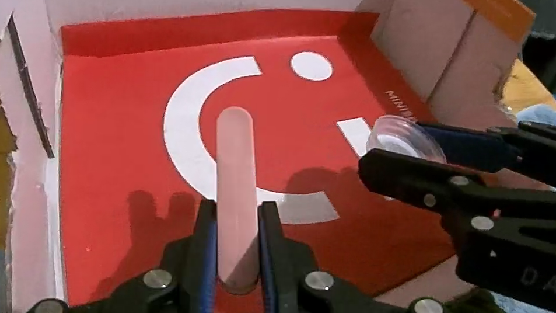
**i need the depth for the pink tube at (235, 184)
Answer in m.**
~0.112 m.

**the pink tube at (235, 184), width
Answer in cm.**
~1.3 cm.

